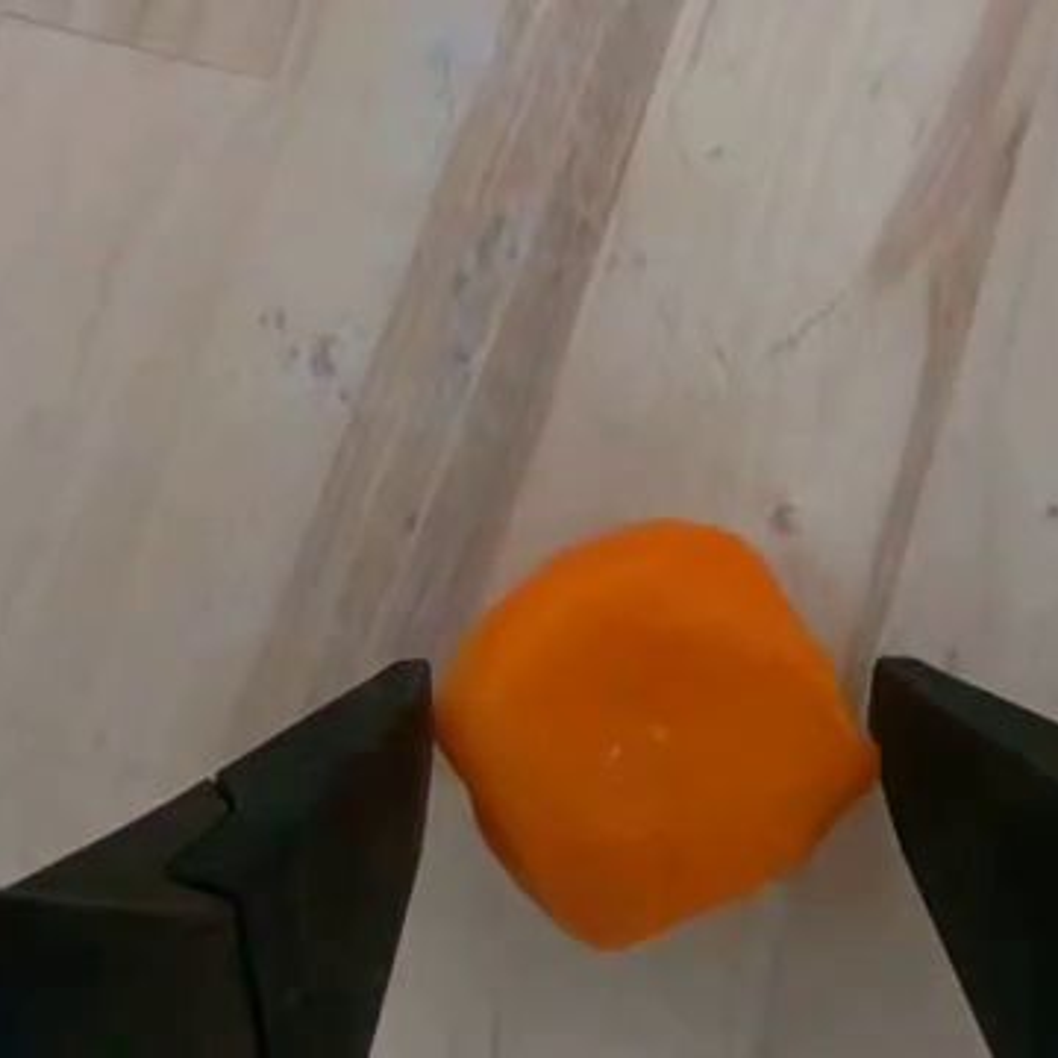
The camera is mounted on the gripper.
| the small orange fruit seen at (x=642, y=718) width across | 3.5 centimeters |
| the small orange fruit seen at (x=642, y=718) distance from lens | 8.5 centimeters |
